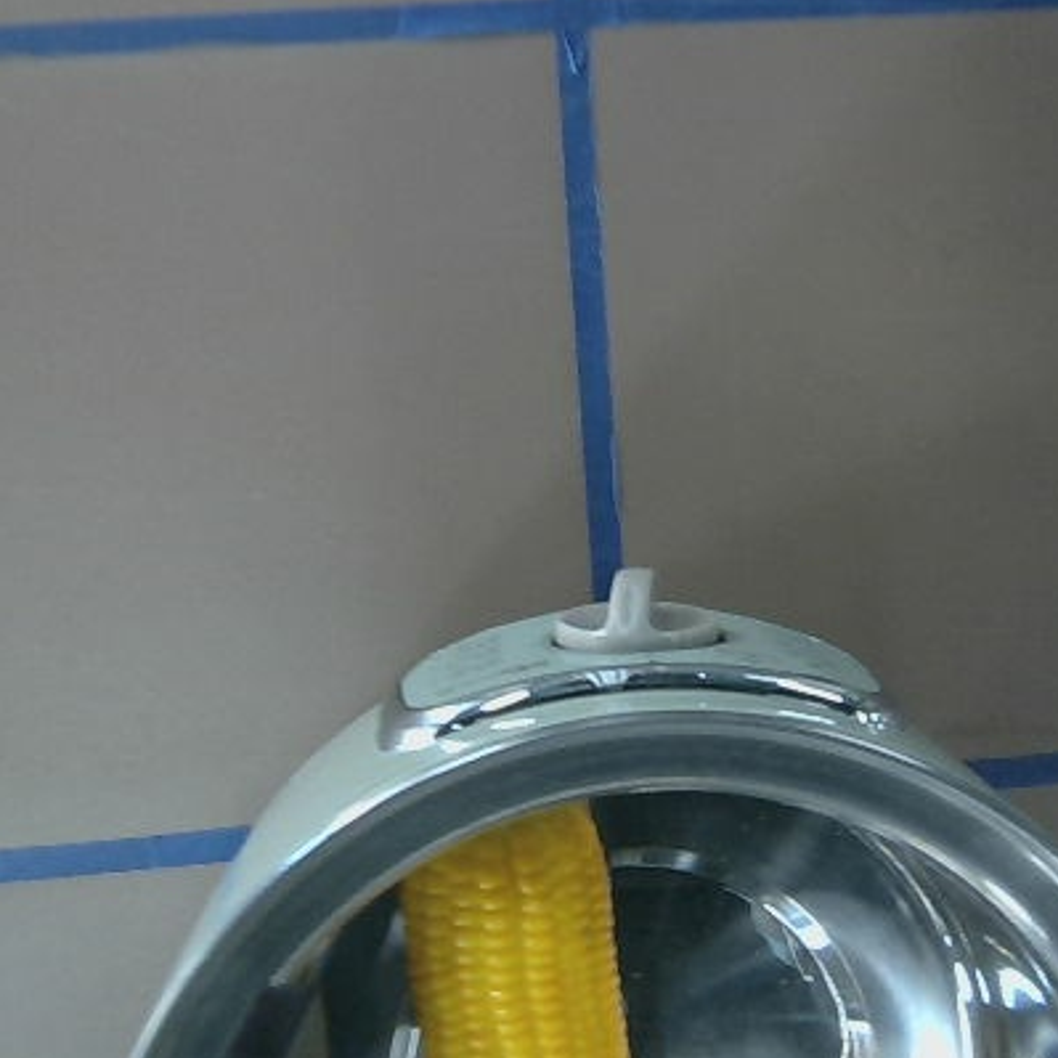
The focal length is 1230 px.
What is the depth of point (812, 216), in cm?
36.3
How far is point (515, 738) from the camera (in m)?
0.236
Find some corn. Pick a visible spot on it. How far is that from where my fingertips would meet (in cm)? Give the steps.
Where the fingertips would meet: at (688, 1009), depth ≈ 16.0 cm
Corn: at (507, 916), depth ≈ 27.3 cm
Ahead = object depth - fingertip depth = 27.3 - 16.0 = 11.3 cm
Right of the fingertips ≈ -3.2 cm
Down from the fingertips ≈ 2.0 cm
Total distance = √(ahead² + right² + down²) = √(11.3² + (-3.2)² + 2.0²) = 11.9 cm
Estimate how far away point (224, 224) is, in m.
0.353
